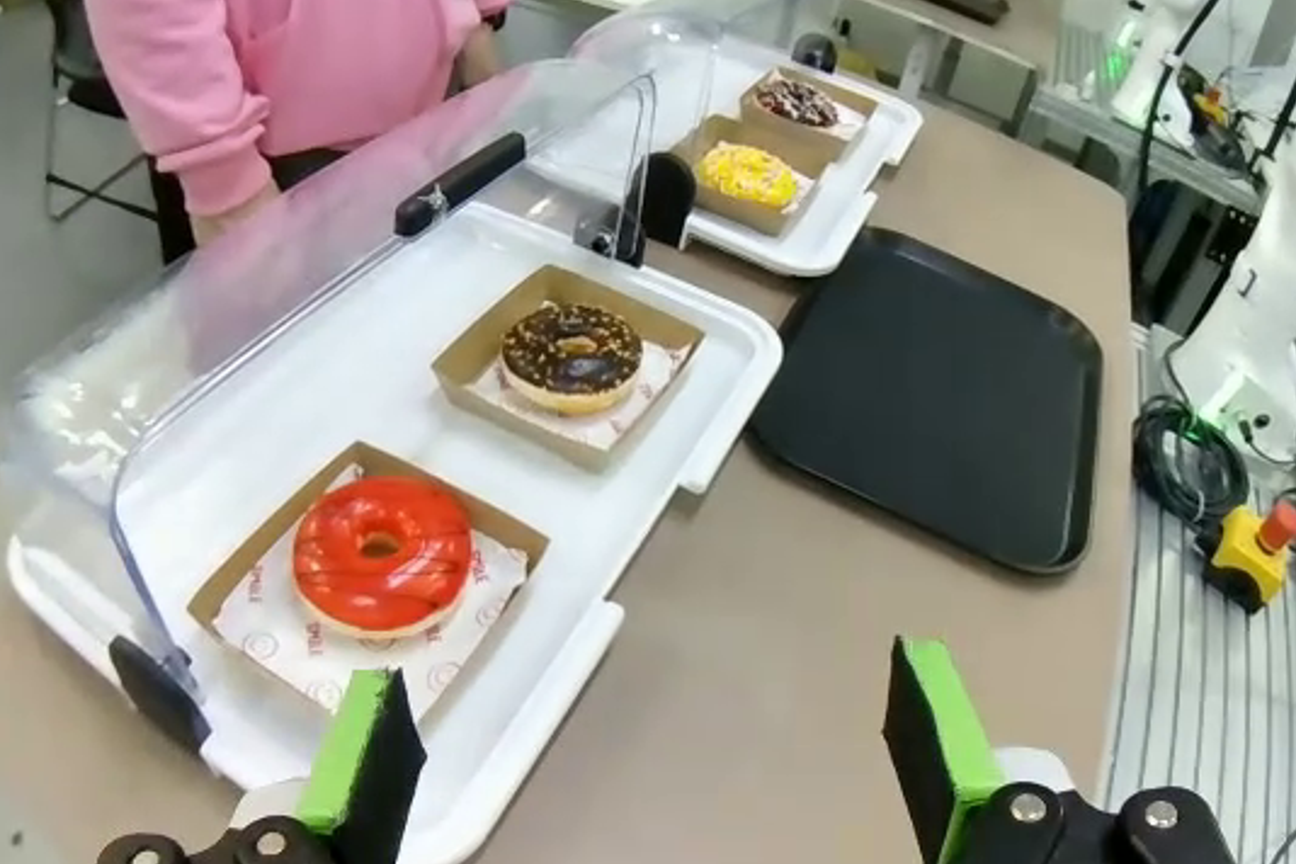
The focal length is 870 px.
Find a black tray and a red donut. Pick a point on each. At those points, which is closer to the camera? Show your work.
Black tray: pixel (933, 391), depth ≈ 63.2 cm
Red donut: pixel (384, 544), depth ≈ 44.4 cm
Comparison: 44.4 < 63.2
Closer: red donut
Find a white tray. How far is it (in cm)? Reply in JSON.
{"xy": [399, 314], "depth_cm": 60.8}
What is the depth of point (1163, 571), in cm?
71.5
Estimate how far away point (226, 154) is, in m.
0.59
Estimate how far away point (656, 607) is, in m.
0.47
